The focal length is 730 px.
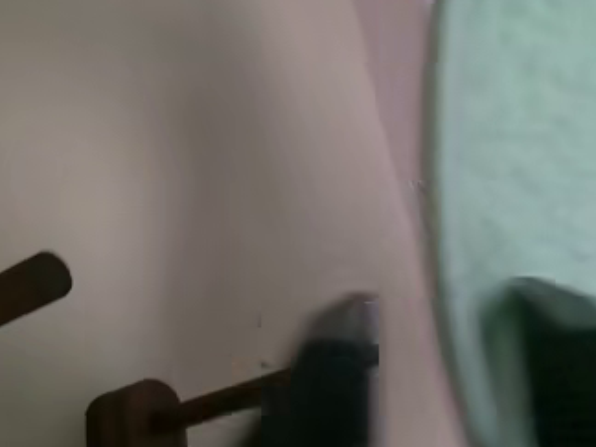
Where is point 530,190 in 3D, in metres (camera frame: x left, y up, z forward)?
(-0.034, 0.005, 0.104)

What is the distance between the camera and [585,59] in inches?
4.40

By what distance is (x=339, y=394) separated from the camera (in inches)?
2.97

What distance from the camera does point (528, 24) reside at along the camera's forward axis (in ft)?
0.343

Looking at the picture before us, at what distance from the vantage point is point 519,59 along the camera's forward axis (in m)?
0.104

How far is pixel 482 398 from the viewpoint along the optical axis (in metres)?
0.082

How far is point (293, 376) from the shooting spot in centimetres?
7.8

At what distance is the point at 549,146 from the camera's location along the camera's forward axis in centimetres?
10.7

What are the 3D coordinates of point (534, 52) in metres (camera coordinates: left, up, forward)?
(-0.035, 0.025, 0.106)

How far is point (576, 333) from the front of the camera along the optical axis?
0.076m

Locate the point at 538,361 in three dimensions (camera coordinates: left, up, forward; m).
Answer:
(-0.026, -0.015, 0.077)

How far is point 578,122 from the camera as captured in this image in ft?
0.363
